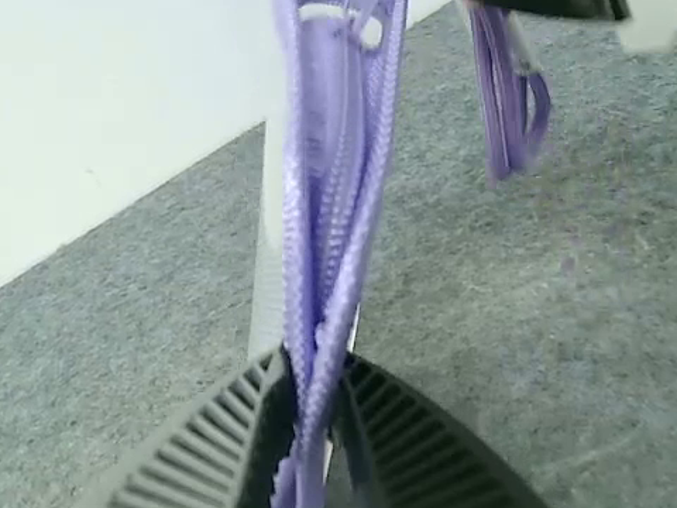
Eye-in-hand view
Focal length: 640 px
[request] Let me know whether point (202, 425) is farther from the camera than 200 mm.
A) Yes
B) No
[reply] B
[request] From the camera, how far is point (68, 226)?
A) 340 mm
B) 493 mm
[reply] B
[request] Need the farther of point (57, 479) and point (134, 61) from the camera.
A) point (57, 479)
B) point (134, 61)
[reply] B
[request] How far off is point (433, 316) from whoever took this picture?
A) 75 mm
B) 691 mm
C) 330 mm
D) 157 mm
[reply] C
[request] Please tell me the depth of point (635, 137) as seen from the camera.
A) 379 mm
B) 809 mm
[reply] A
[request] what depth is point (122, 246) at
A) 468 mm
B) 1465 mm
C) 828 mm
[reply] A
